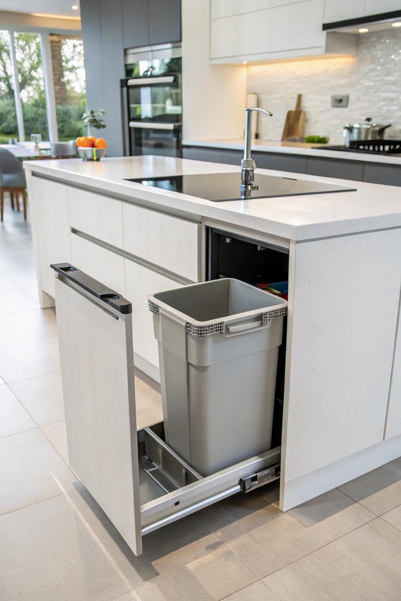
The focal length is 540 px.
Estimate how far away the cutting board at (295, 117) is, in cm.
453.5
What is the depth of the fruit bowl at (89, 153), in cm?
310.9
